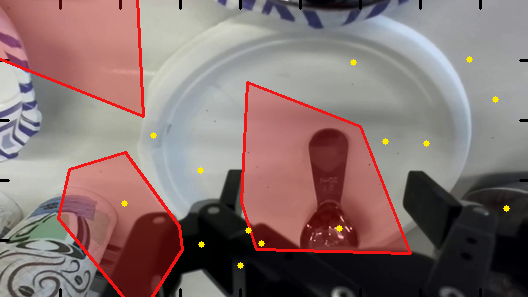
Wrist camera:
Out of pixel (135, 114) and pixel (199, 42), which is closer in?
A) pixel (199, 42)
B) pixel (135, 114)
A
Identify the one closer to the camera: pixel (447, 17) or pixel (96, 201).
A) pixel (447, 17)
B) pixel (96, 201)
A
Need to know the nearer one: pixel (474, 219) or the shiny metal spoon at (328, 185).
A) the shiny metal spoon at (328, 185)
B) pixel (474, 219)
B
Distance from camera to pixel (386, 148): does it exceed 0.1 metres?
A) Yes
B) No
A
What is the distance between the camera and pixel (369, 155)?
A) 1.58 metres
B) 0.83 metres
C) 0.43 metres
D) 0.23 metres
D
